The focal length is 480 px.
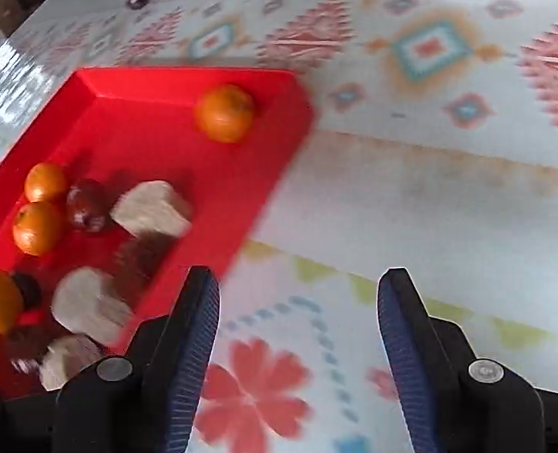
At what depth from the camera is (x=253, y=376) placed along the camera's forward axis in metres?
0.191

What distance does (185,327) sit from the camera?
0.320 feet

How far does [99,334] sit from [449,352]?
175 millimetres

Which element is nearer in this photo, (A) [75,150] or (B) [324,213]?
(B) [324,213]

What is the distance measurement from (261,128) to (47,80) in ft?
1.272

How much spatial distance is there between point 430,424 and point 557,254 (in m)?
0.120

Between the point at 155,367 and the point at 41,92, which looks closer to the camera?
the point at 155,367

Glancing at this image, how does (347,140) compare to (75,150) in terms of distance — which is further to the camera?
(75,150)

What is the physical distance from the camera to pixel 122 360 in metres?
0.084

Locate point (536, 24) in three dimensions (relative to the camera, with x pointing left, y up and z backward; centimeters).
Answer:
(-14.8, 11.1, -22.4)

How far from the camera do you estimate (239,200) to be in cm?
21.9

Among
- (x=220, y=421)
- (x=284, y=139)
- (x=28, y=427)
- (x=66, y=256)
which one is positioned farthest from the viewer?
(x=66, y=256)

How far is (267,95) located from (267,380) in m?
0.153

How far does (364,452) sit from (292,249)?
98mm

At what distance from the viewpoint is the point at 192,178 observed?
10.63 inches

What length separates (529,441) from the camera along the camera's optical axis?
60 millimetres

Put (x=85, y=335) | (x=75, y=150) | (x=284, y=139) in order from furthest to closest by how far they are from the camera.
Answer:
(x=75, y=150)
(x=284, y=139)
(x=85, y=335)

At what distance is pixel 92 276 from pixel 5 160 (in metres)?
0.189

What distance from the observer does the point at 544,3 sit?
0.229 m

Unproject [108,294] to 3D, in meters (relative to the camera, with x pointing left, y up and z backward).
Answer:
(0.079, -0.034, -0.211)

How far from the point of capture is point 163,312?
0.194 meters

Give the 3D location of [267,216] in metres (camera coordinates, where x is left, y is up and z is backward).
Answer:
(0.006, 0.005, -0.234)

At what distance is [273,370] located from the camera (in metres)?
0.189
